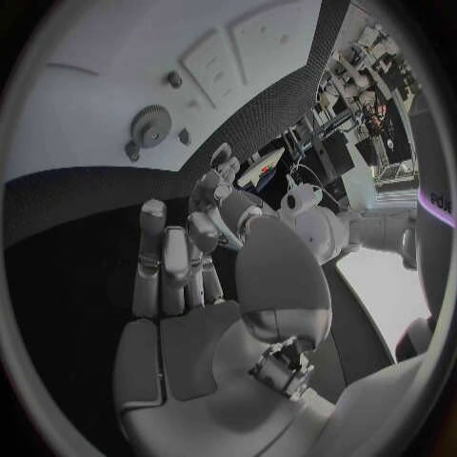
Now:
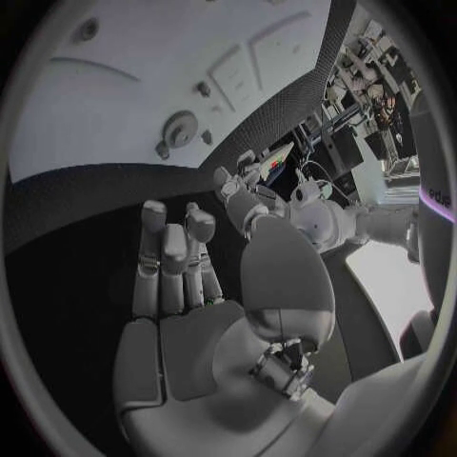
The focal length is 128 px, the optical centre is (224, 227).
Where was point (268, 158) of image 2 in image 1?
[258, 163]
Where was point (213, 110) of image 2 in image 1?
[189, 106]
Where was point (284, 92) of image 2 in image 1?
[272, 90]
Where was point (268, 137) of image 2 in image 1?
[257, 139]
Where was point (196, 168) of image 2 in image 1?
[175, 172]
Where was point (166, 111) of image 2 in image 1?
[132, 107]
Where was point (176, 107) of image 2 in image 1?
[145, 101]
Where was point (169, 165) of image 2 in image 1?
[141, 167]
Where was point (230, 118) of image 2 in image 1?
[211, 116]
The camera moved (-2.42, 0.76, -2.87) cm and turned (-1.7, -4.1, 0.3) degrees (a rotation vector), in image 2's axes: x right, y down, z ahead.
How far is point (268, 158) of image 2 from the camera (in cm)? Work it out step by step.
Same point in image 1: (258, 163)
Lens distortion: too large to triangulate
Depth by eye ≈ 131.7 cm
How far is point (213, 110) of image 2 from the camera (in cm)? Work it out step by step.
Same point in image 1: (189, 106)
Lens distortion: too large to triangulate
Depth by eye ≈ 19.0 cm
